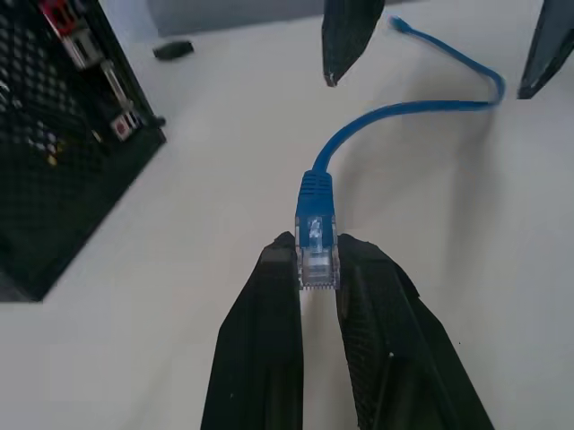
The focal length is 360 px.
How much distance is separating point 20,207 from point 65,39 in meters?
0.112

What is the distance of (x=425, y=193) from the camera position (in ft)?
0.654

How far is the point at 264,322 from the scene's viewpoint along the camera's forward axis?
0.065 m

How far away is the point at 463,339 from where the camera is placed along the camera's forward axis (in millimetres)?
135

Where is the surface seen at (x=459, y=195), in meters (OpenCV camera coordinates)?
(0.094, -0.011, 0.191)

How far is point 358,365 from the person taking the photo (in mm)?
71

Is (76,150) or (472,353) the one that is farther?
(76,150)

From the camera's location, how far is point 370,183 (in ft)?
0.712

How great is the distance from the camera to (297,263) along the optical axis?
0.088 metres

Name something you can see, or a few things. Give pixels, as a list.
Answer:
- blue ethernet cable (316, 235)

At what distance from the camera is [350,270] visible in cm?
7.9

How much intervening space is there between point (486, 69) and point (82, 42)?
294mm

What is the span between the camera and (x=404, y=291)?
0.229 ft

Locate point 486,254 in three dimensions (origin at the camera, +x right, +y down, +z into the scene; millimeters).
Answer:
(91, 18, 160)

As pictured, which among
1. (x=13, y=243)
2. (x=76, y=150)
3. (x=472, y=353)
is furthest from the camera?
(x=76, y=150)

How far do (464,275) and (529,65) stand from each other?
8.7cm

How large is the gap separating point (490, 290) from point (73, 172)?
252mm

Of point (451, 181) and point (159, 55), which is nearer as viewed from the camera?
point (451, 181)
